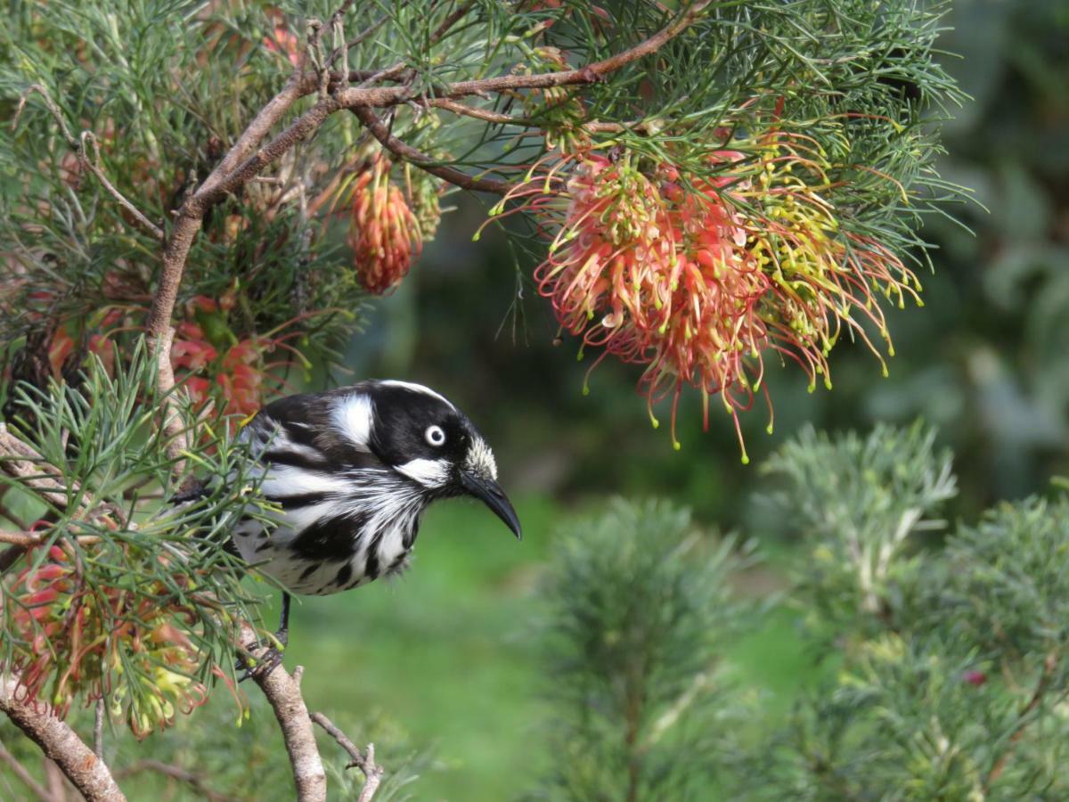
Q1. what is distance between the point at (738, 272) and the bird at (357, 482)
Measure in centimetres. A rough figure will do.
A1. 15 centimetres.

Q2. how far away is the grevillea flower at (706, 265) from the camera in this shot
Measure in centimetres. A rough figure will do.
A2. 46 centimetres.

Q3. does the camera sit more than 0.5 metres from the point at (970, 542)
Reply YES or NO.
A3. YES.

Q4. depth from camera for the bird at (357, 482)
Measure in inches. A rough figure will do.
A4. 22 inches.

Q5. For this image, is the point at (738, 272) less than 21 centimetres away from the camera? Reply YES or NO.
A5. NO.

